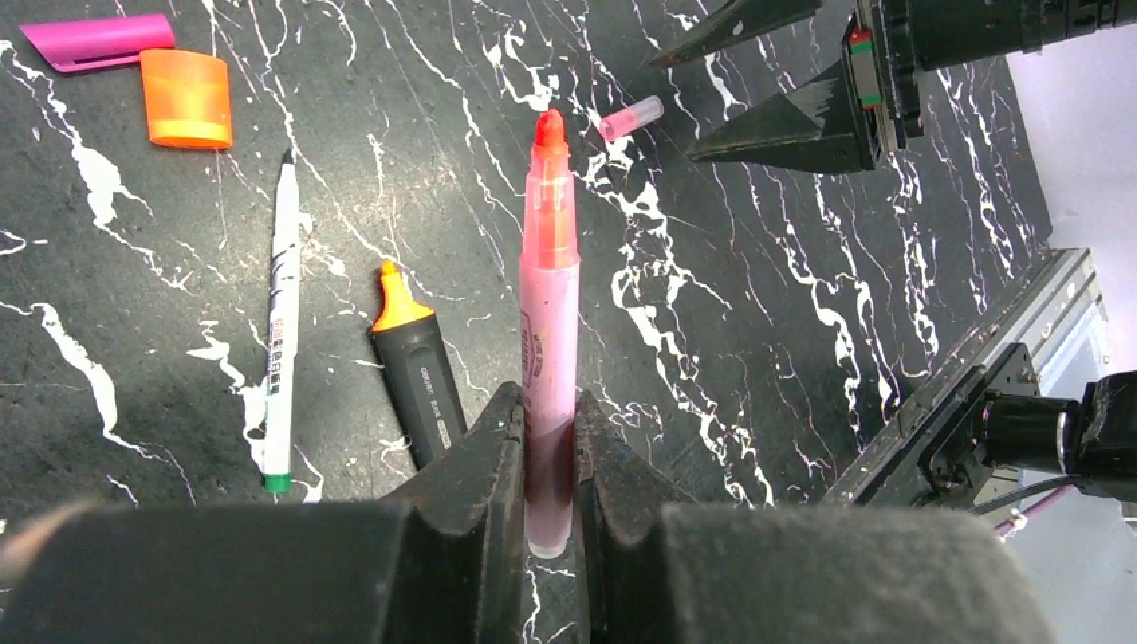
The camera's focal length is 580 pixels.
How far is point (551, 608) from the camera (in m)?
0.291
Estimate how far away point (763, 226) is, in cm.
37.8
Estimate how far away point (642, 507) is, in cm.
7.5
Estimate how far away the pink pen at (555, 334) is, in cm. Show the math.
Physical size ≈ 1.0 cm
Edges: (522, 333), (576, 335)
Apparent size = √((576 - 522)² + (335 - 333)²) = 54 px
Depth = focal length × physical size / apparent size = 580 × 1.0 / 54 = 10.7 cm
